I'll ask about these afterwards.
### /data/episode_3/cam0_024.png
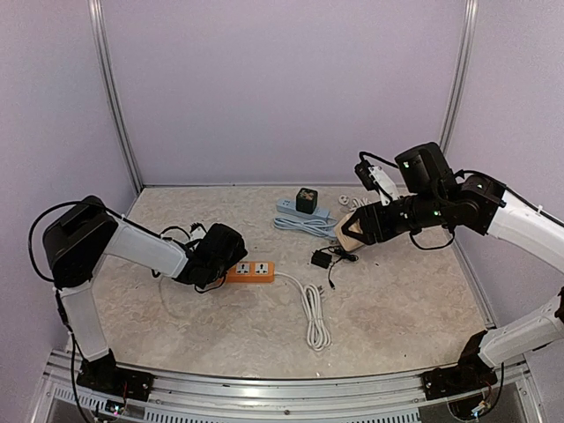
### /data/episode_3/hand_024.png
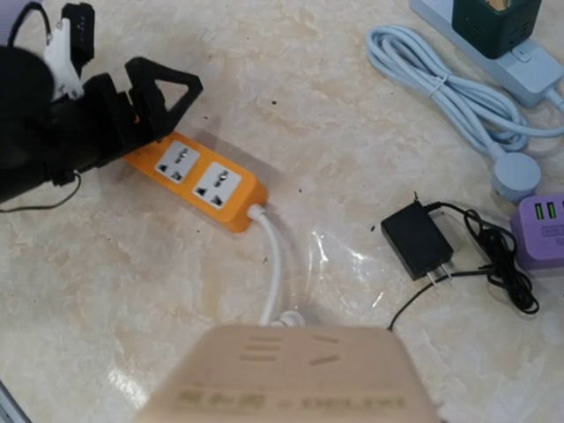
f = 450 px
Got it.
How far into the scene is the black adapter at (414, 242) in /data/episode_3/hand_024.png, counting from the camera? 32.5 cm
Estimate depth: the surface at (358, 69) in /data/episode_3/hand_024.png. 42.3 cm
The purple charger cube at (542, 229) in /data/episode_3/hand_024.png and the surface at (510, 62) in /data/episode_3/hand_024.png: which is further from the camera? The surface at (510, 62) in /data/episode_3/hand_024.png
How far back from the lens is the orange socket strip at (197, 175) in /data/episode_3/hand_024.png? 38.7 cm
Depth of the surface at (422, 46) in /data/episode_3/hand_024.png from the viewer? 39.3 cm
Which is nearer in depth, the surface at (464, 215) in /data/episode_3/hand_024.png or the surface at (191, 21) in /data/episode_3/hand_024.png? The surface at (464, 215) in /data/episode_3/hand_024.png
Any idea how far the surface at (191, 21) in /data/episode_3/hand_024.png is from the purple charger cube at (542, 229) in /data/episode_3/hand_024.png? 43.7 cm
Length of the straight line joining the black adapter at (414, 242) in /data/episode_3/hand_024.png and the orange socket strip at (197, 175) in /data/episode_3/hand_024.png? 19.0 cm
